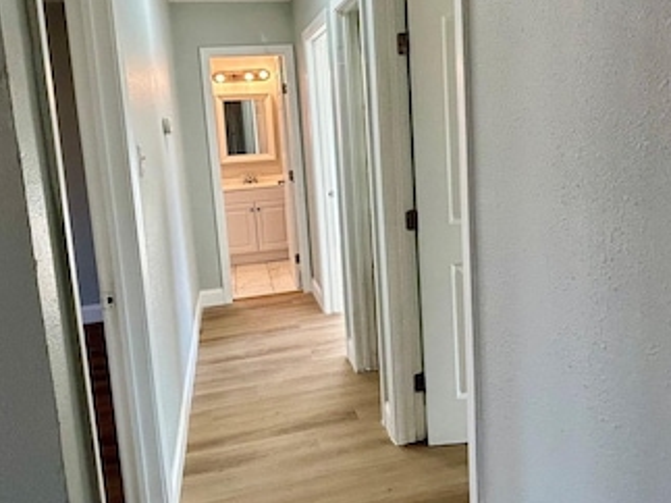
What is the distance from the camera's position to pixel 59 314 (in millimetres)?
946

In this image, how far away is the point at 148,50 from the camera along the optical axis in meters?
2.34

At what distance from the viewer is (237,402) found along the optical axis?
286 cm

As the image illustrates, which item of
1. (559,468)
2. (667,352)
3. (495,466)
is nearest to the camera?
(667,352)

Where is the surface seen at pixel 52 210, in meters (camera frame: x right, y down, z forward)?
(-0.49, -0.08, 0.95)

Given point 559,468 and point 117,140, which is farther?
point 117,140

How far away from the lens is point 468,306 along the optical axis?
1452 mm

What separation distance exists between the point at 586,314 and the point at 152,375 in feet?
4.61

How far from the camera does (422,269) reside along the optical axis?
220 centimetres

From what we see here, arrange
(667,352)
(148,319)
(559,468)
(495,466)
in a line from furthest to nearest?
(148,319) > (495,466) > (559,468) > (667,352)

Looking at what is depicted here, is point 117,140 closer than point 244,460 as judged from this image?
Yes

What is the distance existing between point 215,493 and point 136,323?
86cm

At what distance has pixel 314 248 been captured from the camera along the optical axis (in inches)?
168

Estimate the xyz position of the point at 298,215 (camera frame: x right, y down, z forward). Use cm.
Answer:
(-30, -33, 439)

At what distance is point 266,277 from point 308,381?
82.9 inches

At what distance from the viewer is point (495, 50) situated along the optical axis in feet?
3.71

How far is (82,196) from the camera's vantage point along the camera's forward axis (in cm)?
384

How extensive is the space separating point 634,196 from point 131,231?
55.5 inches

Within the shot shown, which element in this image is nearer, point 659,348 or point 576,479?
point 659,348

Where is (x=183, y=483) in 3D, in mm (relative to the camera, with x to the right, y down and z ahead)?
(-598, 902, 2302)

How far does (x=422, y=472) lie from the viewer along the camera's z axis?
225cm

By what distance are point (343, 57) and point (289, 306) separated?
2.16m

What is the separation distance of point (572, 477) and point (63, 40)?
3840mm
